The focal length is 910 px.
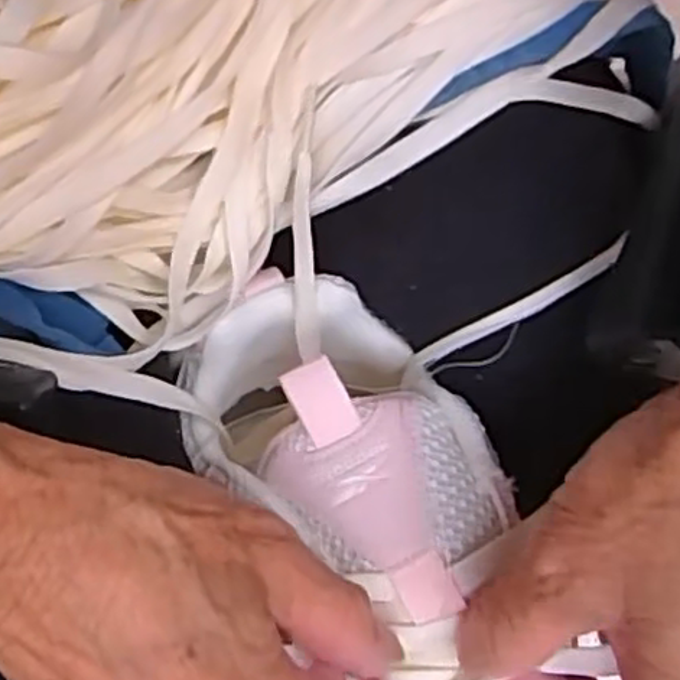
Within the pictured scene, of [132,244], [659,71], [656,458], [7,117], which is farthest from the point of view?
[659,71]

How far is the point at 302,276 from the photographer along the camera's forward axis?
301mm

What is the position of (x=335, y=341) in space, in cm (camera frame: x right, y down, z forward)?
(-0.2, 0.1, 31.9)

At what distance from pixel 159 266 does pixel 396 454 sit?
98 mm

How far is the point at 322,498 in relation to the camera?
0.26 m

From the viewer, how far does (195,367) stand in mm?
303

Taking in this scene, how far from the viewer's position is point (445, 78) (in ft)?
0.93

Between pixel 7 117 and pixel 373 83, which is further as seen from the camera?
pixel 373 83

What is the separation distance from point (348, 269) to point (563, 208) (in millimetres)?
69

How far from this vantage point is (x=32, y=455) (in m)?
0.18

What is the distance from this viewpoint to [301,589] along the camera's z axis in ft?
0.69

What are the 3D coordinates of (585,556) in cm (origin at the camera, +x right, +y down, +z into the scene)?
(5.2, 4.7, 19.8)

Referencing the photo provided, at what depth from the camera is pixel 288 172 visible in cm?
29.1

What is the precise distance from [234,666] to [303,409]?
9.3 cm

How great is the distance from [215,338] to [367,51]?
0.321 feet

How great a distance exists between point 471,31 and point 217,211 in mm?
92

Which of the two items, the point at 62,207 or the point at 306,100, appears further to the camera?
the point at 306,100

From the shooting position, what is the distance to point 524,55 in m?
0.29

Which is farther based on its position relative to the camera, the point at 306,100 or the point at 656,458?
the point at 306,100

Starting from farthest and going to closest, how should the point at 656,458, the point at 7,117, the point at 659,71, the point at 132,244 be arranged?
the point at 659,71 > the point at 132,244 > the point at 7,117 > the point at 656,458

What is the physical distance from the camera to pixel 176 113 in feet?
0.88

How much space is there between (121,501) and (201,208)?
12.6 cm

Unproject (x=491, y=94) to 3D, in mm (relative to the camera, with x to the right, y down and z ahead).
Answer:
(44, -72, 286)
